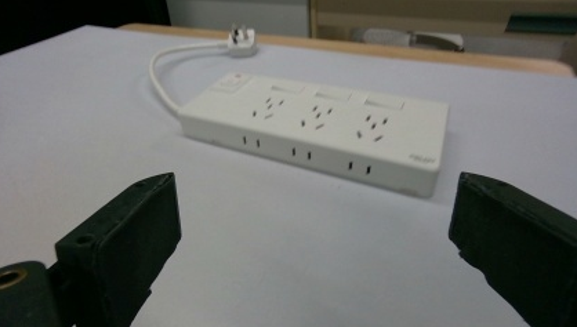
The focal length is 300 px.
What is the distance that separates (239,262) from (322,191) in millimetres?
74

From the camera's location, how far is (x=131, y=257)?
2.67 inches

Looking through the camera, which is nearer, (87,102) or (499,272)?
(499,272)

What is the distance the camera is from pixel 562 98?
0.900ft

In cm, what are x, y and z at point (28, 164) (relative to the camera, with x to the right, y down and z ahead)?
(-22.7, 0.1, 25.8)

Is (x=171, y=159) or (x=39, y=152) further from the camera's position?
(x=39, y=152)

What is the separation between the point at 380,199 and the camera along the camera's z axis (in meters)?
0.199

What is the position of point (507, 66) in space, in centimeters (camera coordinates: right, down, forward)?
(27.4, -12.1, 37.4)

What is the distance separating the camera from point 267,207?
201mm

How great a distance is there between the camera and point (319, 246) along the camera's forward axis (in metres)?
0.175

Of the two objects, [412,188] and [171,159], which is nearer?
[412,188]

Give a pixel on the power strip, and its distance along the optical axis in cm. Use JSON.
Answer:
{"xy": [320, 129], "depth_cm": 22.3}

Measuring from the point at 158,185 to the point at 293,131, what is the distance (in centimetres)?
15.0

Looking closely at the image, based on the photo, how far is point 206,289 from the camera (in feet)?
0.524

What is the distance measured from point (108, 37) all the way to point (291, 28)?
106.2cm

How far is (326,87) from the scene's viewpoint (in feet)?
0.887

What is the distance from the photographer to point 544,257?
6.4cm

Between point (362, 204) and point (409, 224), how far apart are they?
31mm
